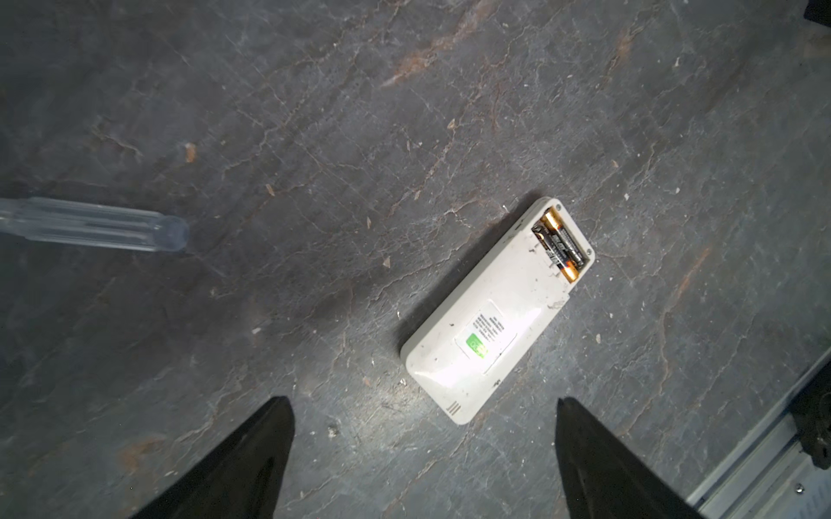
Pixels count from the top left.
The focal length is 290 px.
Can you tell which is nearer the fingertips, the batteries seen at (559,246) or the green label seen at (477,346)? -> green label
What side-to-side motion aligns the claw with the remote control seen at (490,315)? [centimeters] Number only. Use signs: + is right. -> 4.3
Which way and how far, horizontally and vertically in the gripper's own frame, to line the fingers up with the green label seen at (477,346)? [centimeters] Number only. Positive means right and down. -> [3.4, 3.4]
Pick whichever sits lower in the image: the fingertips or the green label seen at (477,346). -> the fingertips
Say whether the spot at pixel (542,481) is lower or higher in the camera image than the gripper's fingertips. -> lower
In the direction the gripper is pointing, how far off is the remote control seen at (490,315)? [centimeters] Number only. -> 7.4
